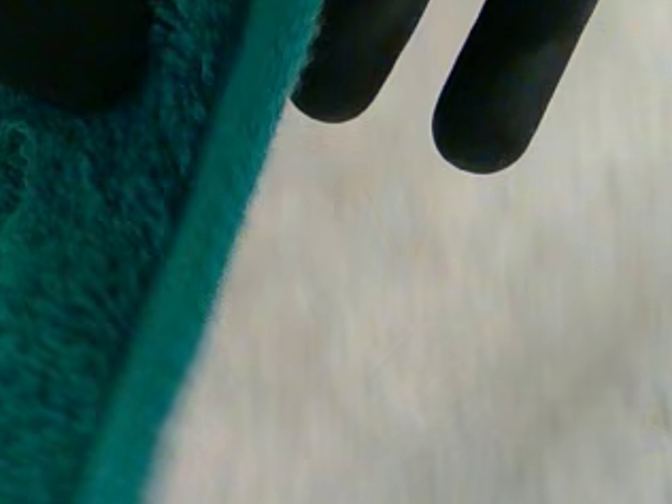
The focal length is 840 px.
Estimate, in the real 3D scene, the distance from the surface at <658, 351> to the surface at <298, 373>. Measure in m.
0.300 metres
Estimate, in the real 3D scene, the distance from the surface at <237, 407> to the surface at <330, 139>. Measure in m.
0.279 metres
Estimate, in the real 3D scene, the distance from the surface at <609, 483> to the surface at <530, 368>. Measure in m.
0.099 metres
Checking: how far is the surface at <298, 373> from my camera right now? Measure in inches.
31.2 inches
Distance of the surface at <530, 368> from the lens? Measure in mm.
722 millimetres
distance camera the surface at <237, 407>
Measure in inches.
31.7 inches
